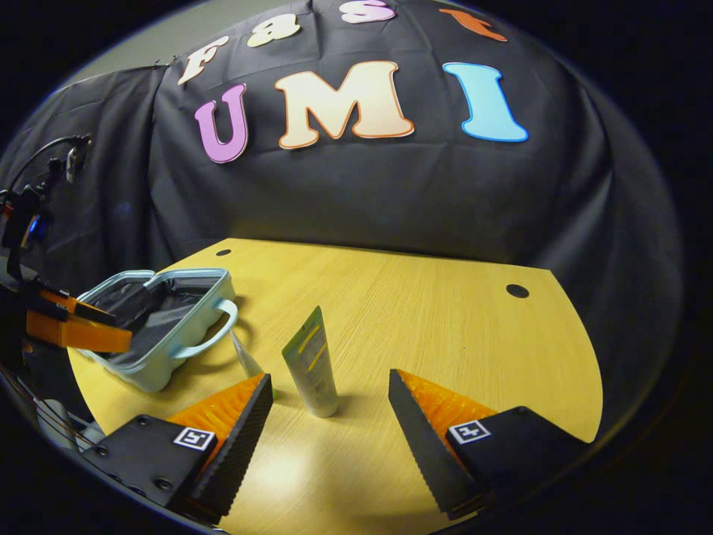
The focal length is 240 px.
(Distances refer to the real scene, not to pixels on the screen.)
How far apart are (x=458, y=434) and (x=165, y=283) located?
640mm

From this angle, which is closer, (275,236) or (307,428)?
(307,428)

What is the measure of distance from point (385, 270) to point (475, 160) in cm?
40.0

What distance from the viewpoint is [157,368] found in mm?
229

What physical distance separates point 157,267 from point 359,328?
114.3cm

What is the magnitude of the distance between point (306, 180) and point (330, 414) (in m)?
0.650

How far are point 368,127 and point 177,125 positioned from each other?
0.862m

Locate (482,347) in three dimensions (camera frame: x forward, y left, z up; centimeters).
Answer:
(31.5, -20.0, -13.6)

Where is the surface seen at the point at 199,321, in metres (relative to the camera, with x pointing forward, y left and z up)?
(0.334, 0.266, -0.104)

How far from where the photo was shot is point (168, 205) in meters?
0.834

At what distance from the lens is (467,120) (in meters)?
0.444

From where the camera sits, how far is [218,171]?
0.704 meters

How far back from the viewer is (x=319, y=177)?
2.072 ft

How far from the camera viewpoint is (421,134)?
0.504m

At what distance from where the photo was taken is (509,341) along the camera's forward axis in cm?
31.4

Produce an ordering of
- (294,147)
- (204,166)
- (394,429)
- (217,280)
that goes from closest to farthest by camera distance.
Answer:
(394,429), (217,280), (294,147), (204,166)

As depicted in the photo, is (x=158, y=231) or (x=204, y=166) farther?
(x=158, y=231)

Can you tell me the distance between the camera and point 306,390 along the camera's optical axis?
19.4 cm

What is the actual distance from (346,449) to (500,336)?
11.95 inches

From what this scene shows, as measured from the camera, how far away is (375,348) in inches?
13.25

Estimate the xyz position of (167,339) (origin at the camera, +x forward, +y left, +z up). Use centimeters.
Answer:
(25.5, 27.6, -12.0)

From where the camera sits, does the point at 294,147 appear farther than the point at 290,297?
Yes

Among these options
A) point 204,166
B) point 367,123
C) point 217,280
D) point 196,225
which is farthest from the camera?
point 196,225
